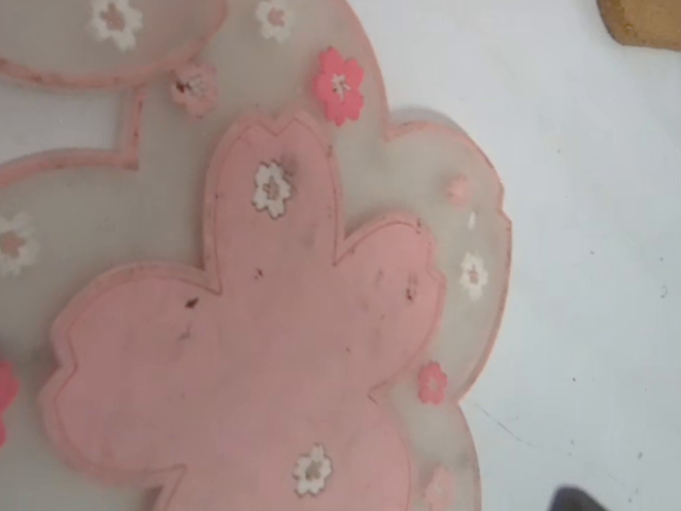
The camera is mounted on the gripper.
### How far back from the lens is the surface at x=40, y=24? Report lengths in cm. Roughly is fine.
approx. 10 cm

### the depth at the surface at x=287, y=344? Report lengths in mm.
approx. 147 mm

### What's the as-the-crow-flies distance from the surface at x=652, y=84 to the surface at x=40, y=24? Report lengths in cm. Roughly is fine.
approx. 22 cm

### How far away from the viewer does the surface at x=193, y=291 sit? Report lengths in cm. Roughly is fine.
approx. 13 cm

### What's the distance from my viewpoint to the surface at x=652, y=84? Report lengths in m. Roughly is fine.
approx. 0.26 m

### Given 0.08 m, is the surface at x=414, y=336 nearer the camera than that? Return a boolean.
false

